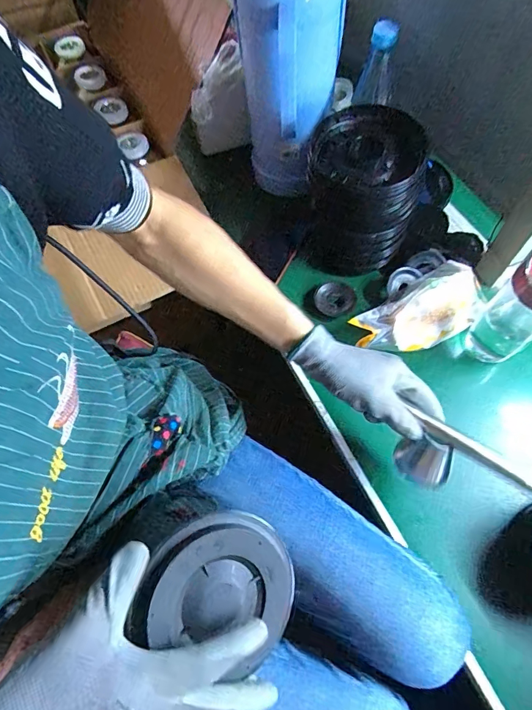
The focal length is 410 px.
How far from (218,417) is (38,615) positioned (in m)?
0.249

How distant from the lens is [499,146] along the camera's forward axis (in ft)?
1.953

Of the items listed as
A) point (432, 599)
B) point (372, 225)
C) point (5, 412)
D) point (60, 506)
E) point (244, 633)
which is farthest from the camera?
point (372, 225)

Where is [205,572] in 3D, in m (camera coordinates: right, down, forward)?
(-0.045, 0.159, 0.300)

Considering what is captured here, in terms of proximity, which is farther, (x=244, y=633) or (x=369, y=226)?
(x=369, y=226)

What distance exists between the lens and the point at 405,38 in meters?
0.538

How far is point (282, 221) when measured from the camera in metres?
0.692

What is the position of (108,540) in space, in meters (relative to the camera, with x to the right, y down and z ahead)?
(-0.148, 0.174, 0.384)

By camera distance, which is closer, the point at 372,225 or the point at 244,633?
the point at 244,633

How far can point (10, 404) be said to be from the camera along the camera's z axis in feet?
0.789

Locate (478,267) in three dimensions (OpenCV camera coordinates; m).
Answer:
(0.325, -0.134, 0.625)

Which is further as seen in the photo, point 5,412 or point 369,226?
point 369,226

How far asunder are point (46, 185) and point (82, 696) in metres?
0.327

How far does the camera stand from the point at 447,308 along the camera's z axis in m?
0.566

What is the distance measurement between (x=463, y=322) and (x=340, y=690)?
0.463 metres

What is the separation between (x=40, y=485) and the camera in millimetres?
297

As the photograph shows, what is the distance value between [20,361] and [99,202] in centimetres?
13.6

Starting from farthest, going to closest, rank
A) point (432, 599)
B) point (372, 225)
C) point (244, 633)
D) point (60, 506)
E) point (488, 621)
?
point (372, 225), point (488, 621), point (432, 599), point (60, 506), point (244, 633)

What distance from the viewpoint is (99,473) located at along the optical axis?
37.0 cm

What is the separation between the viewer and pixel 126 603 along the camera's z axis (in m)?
0.270

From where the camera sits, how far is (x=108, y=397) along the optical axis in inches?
15.06

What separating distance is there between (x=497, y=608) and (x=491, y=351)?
1.015ft

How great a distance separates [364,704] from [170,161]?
0.757m
